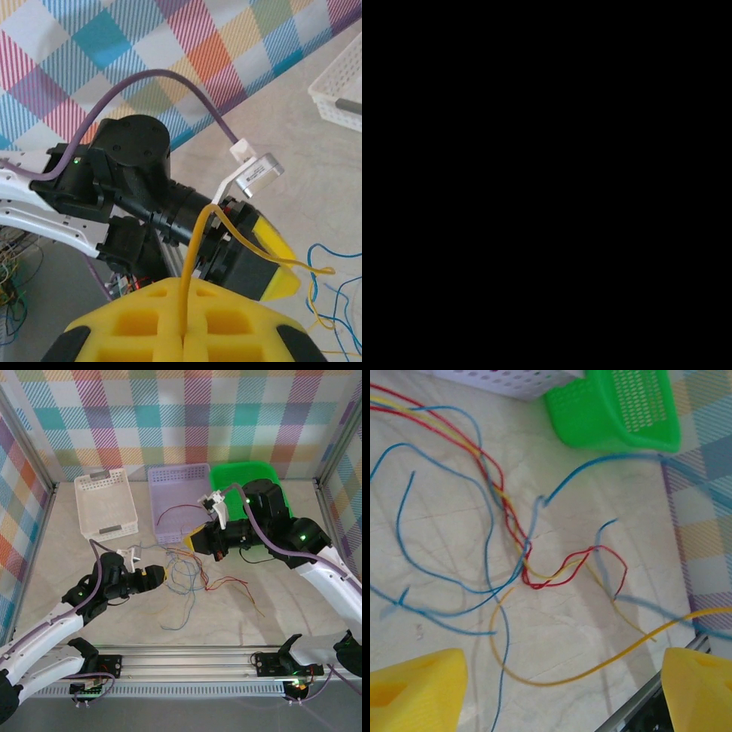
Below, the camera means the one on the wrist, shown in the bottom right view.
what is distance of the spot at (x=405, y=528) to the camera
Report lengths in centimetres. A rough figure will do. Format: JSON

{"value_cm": 23}

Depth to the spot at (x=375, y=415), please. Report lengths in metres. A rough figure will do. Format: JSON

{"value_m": 0.23}

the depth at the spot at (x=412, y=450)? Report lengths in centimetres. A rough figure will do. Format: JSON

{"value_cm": 25}

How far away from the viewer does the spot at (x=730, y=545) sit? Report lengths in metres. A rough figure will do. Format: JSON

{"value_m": 0.66}

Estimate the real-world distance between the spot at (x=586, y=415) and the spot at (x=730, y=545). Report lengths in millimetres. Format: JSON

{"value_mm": 513}

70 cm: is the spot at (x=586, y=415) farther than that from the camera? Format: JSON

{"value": false}

